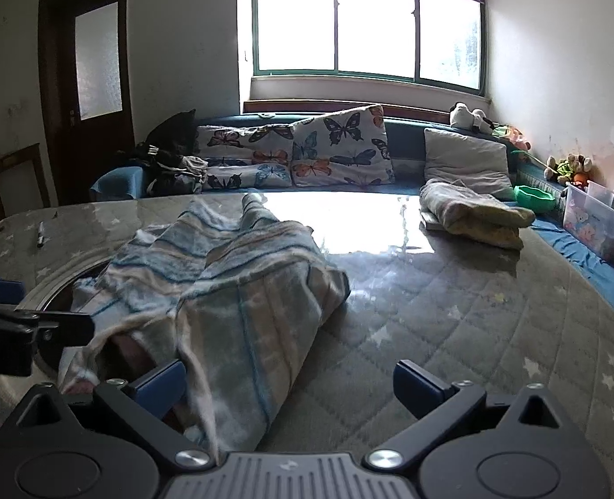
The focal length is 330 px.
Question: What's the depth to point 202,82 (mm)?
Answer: approx. 1886mm

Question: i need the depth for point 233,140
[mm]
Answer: approx. 1817mm

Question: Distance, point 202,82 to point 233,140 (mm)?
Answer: approx. 527mm

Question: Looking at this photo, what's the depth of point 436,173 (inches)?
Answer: approx. 72.6in

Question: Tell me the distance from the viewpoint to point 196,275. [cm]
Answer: approx. 34.7cm

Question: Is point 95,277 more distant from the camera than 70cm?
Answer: nope

